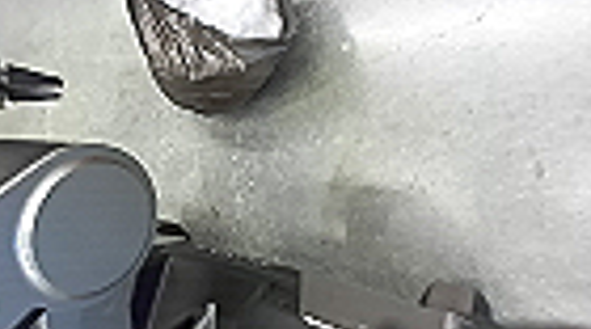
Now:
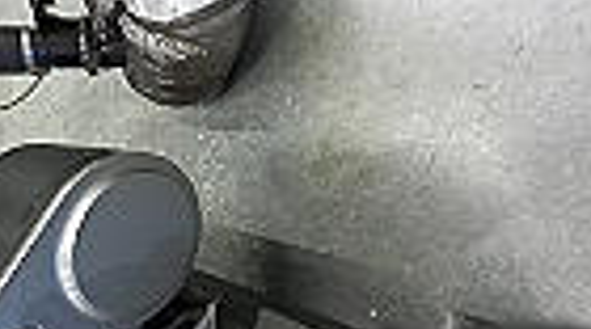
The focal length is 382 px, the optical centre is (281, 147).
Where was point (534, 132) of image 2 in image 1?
[478, 163]
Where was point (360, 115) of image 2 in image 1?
[365, 148]
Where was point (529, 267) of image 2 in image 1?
[476, 251]
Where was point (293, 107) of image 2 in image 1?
[314, 140]
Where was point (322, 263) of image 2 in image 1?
[332, 255]
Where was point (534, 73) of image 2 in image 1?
[478, 126]
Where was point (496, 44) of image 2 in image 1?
[456, 106]
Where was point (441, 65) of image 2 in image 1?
[421, 117]
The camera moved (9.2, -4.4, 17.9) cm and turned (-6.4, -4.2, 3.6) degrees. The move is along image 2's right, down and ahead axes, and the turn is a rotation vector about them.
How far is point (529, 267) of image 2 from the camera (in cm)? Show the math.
Match in image 1: (476, 251)
Lens distortion: small
With the camera's turn undone = (476, 251) rotated by (6.4, 4.2, -3.6) degrees = (513, 196)
Disparity in y = 196 − 267 = -71 px
Pixels from centre = 196 − 147 = 49 px
Depth = (focal length × move down − pixels from centre × move ahead) / disparity = (382 × (-4.4) − 49 × 17.9) / (-71) = (-1680.8 − 877.1) / (-71) = -2557.9 / (-71) = 36.0 cm
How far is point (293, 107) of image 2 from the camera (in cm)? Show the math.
Match in image 1: (314, 140)
Lens distortion: small
With the camera's turn undone = (314, 140) rotated by (6.4, 4.2, -3.6) degrees = (341, 94)
Disparity in x = 341 − 293 = 48 px
Pixels from centre = 341 − 281 = 60 px
Depth = (focal length × move right − pixels from centre × move ahead) / disparity = (382 × 9.2 − 60 × 17.9) / 48 = (3514.4 − 1074) / 48 = 2440.4 / 48 = 50.8 cm
